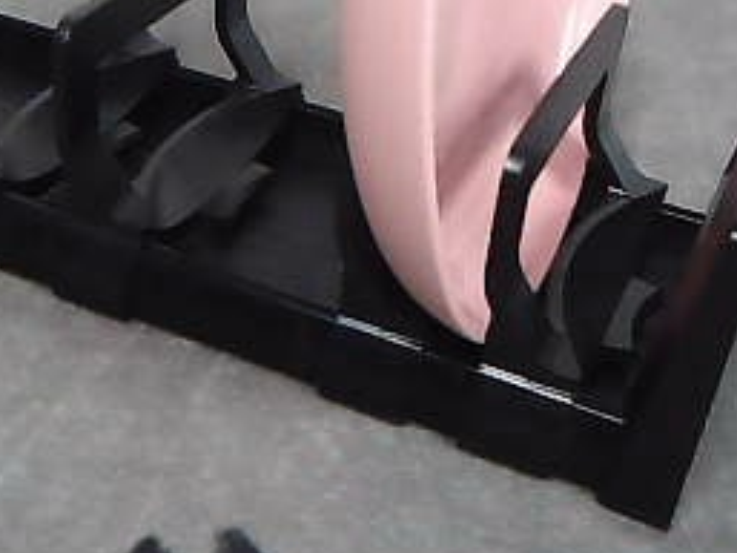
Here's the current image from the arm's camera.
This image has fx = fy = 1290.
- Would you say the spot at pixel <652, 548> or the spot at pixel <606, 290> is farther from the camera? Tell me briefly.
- The spot at pixel <606, 290> is more distant.
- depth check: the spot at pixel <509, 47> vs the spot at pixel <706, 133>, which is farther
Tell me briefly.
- The spot at pixel <706, 133>, it's more distant.
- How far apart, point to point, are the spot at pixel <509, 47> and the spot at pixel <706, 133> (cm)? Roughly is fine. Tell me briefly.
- 13 cm
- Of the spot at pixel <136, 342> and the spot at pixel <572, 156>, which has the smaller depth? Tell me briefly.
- the spot at pixel <136, 342>
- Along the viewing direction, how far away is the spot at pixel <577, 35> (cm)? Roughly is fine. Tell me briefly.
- It's about 41 cm away.
